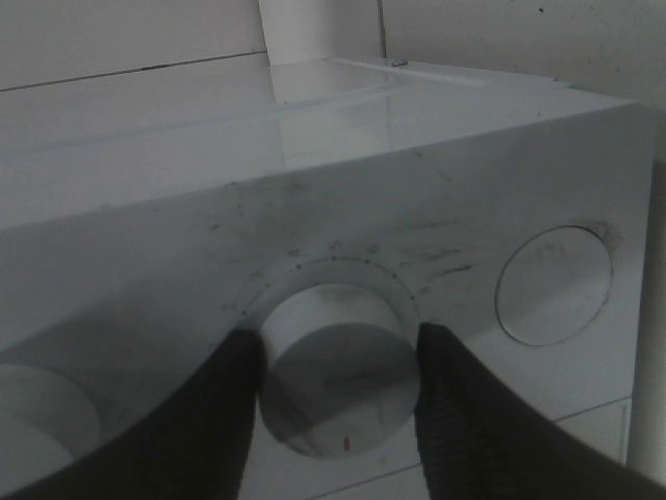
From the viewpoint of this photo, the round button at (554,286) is fourteen centimetres away.
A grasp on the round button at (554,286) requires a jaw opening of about three centimetres.
